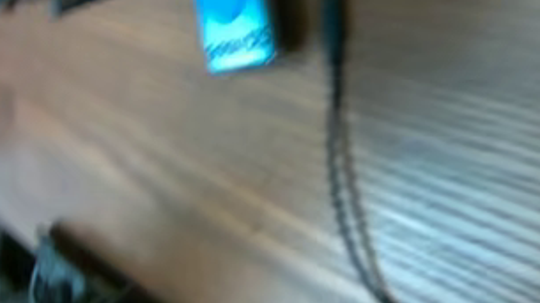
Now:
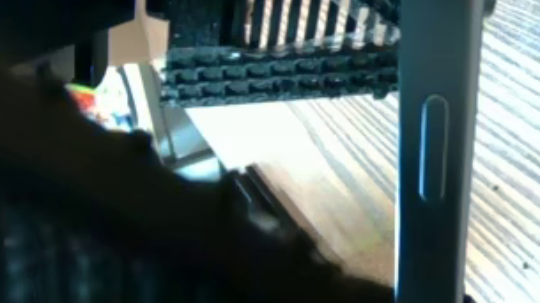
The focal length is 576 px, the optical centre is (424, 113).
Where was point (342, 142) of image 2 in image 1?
[141, 152]
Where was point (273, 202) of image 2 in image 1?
[79, 247]
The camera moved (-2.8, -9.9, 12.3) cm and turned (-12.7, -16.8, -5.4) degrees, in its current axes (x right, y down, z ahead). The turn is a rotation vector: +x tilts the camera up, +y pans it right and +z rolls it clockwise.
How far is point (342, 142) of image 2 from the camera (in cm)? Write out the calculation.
In image 1: (141, 152)
Lens distortion: small
With the camera's turn undone = (141, 152) rotated by (12.7, 16.8, 5.4) degrees = (331, 8)
Shift in y = 8 − 142 = -134 px
Pixels from centre = 8 − 113 = -105 px
Depth = (focal length × move down − pixels from centre × move ahead) ÷ shift = (576 × (-9.9) − (-105) × 12.3) ÷ (-134) = (-5702.4 − (-1291.5)) ÷ (-134) = -4410.9 ÷ (-134) = 32.9 cm
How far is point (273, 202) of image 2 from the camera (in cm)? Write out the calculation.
In image 1: (79, 247)
Lens distortion: small
With the camera's turn undone = (79, 247) rotated by (12.7, 16.8, 5.4) degrees = (280, 87)
Shift in y = 87 − 202 = -115 px
Pixels from centre = 87 − 113 = -26 px
Depth = (focal length × move down − pixels from centre × move ahead) ÷ shift = (576 × (-9.9) − (-26) × 12.3) ÷ (-115) = (-5702.4 − (-319.8)) ÷ (-115) = -5382.6 ÷ (-115) = 46.8 cm
